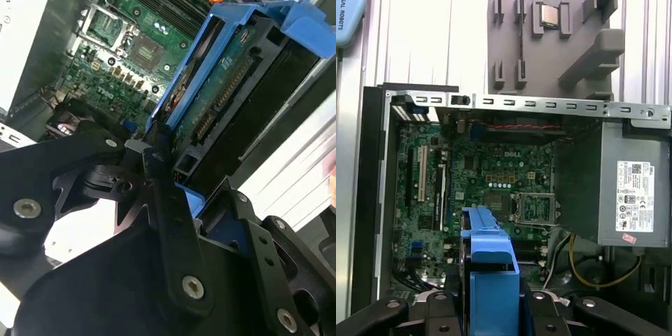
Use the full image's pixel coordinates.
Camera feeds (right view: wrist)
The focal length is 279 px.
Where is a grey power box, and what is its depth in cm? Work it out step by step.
Location: (633, 189)
Edges: (613, 121), (613, 245)
Size in pixels = 245 - 121 = 124 px
Physical size ~ 13.7 cm
Depth = focal length * physical size / size in pixels = 279 * 13.7 / 124 = 30.8 cm
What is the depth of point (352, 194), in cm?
45.4
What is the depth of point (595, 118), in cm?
30.4
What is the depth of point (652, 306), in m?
0.324
